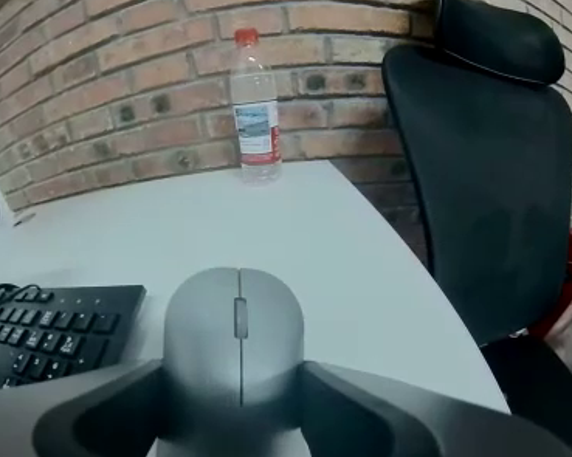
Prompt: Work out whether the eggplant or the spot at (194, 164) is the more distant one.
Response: eggplant not visible

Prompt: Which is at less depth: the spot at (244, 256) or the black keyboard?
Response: the black keyboard

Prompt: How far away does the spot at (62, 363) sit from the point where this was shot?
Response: 3.2 inches

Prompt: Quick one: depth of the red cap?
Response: 10.8 inches

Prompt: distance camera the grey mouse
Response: 3.1 inches

